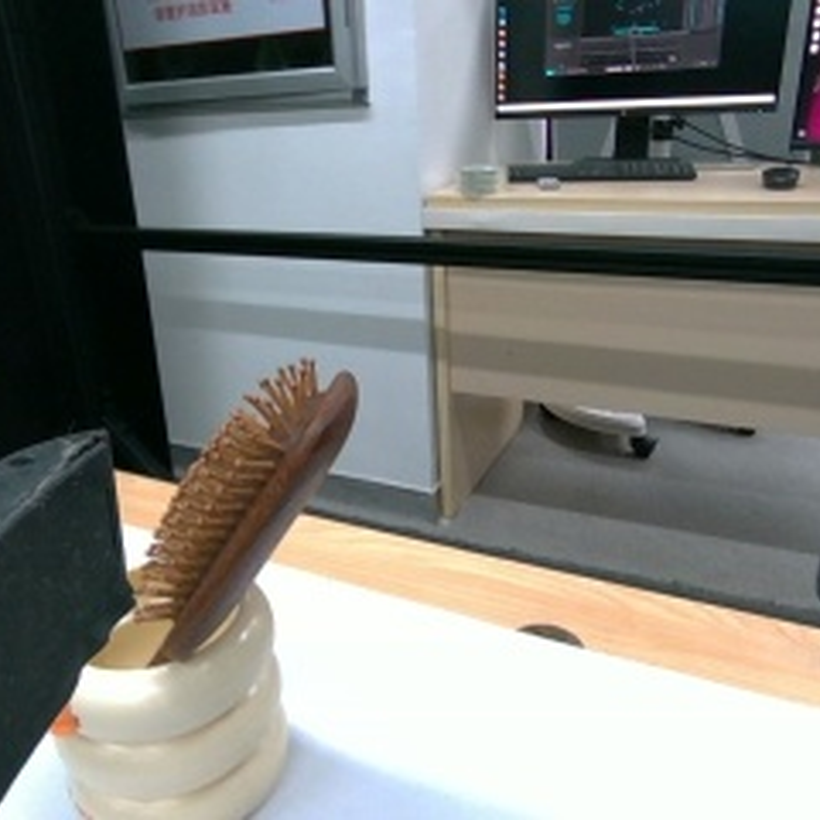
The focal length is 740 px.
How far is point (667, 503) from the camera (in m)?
1.730
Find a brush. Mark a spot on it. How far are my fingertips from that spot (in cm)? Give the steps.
Where the fingertips would meet: pixel (460, 452), depth ≈ 11.2 cm
Brush: pixel (254, 476), depth ≈ 26.1 cm
Ahead = object depth - fingertip depth = 26.1 - 11.2 = 14.9 cm
Right of the fingertips ≈ -6.0 cm
Down from the fingertips ≈ 1.7 cm
Distance = sqrt(ahead^2 + right^2 + down^2) = sqrt(14.9^2 + (-6.0)^2 + 1.7^2) = 16.2 cm
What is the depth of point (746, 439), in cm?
201.1
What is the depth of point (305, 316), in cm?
166.0
